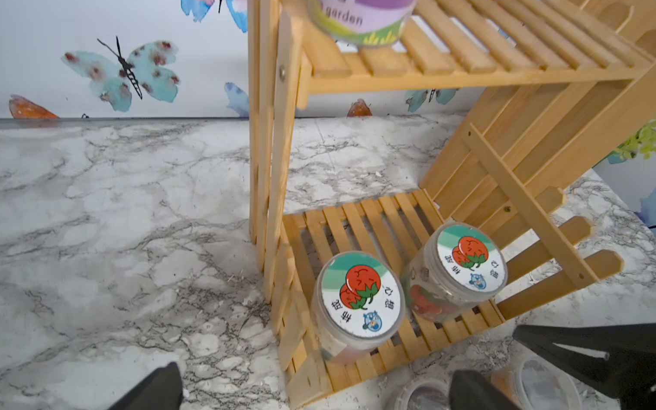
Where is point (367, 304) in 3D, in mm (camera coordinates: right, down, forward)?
(35, 83, 258)

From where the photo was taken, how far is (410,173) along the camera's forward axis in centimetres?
53.0

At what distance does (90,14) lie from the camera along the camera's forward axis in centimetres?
36.8

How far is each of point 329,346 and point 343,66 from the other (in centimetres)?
22.6

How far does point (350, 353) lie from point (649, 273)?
58.6 centimetres

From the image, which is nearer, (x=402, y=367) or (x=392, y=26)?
(x=392, y=26)

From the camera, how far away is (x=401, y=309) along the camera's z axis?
0.859 ft

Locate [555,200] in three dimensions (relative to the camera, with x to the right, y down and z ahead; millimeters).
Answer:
(231, -4, 309)

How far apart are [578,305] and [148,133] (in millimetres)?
699

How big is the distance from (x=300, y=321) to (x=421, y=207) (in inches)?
12.89

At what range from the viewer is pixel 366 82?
146 millimetres

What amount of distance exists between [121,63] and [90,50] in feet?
0.119

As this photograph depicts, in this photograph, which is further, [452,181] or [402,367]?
[452,181]

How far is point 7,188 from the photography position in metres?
0.349

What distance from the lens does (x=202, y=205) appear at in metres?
0.397

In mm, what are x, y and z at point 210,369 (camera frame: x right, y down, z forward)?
(-123, 161, 291)

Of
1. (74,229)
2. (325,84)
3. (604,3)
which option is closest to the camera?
(325,84)

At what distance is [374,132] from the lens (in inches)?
22.56

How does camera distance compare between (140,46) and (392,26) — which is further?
(140,46)

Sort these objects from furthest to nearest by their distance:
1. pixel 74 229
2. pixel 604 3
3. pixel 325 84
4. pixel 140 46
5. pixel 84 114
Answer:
pixel 84 114 > pixel 140 46 > pixel 74 229 > pixel 604 3 > pixel 325 84

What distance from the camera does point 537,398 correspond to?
0.296 m

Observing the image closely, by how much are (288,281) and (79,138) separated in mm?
415

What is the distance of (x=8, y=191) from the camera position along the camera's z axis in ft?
1.140
